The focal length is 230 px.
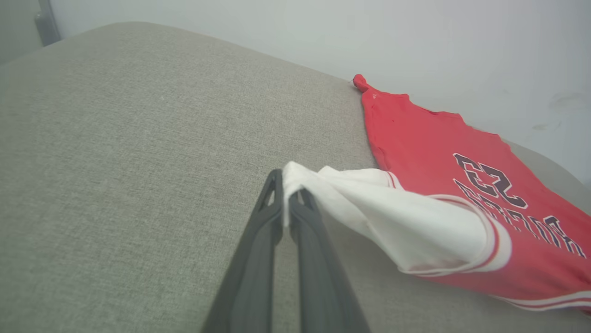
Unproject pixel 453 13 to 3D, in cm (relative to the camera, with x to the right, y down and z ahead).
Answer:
(37.5, -34.1, 50.7)

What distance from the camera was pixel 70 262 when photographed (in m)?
0.13

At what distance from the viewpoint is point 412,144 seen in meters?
0.31

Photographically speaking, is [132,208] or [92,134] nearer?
[132,208]

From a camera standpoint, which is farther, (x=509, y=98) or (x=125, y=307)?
(x=509, y=98)

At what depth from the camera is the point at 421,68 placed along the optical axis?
59.6 centimetres

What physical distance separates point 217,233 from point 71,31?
0.83 meters

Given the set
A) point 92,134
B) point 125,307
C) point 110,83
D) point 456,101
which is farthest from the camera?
point 456,101

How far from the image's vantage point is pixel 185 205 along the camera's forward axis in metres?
0.17

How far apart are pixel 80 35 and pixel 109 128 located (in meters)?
0.24

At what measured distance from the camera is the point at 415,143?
1.022 feet

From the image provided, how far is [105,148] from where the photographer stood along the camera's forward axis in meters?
0.18

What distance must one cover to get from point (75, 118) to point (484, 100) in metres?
0.88

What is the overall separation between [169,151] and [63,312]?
0.408 feet

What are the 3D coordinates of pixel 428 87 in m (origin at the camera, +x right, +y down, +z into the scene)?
(0.382, -0.202, 0.627)

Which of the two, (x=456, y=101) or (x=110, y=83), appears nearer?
(x=110, y=83)

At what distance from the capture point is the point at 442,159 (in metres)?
0.30

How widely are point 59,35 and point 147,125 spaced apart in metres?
0.74

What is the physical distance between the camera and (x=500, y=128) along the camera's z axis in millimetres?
686

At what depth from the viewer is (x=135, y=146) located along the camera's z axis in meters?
0.19

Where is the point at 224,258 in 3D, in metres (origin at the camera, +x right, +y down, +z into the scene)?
(-0.048, 0.069, 0.156)

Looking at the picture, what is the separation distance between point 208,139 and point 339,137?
0.489 feet

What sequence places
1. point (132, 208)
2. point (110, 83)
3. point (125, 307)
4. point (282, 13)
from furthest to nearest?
point (282, 13), point (110, 83), point (132, 208), point (125, 307)
